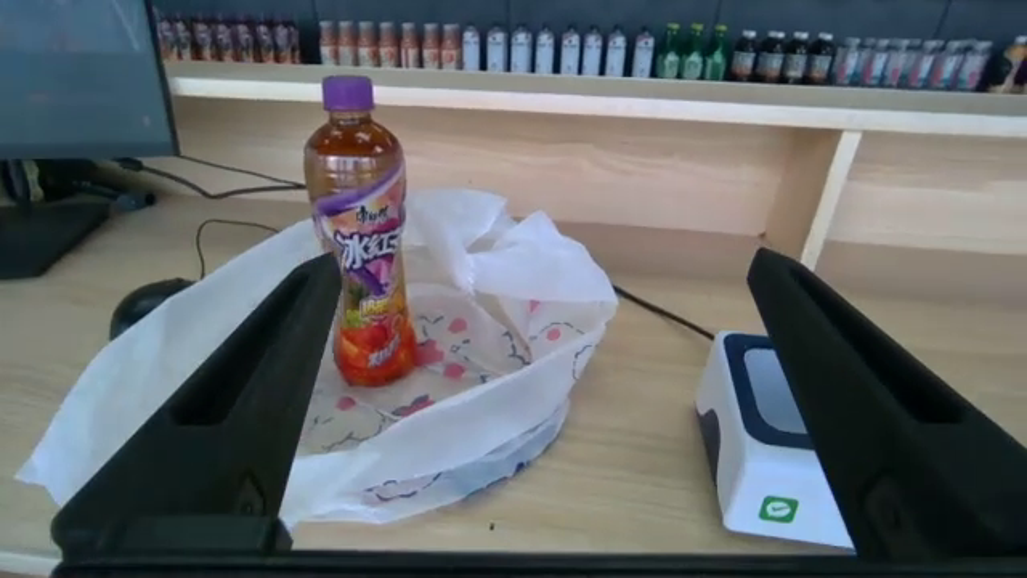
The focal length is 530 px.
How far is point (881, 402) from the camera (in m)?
0.079
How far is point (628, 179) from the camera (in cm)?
64.7
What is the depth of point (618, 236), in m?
0.642
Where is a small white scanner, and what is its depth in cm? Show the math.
Location: (771, 442)
Endpoints: (712, 344), (789, 538)
Apparent size = √((789 - 712)² + (538 - 344)²) = 209 px
True size ≈ 12.2 cm
Distance = focal length · true size / apparent size = 530 · 12.2 / 209 = 30.9 cm
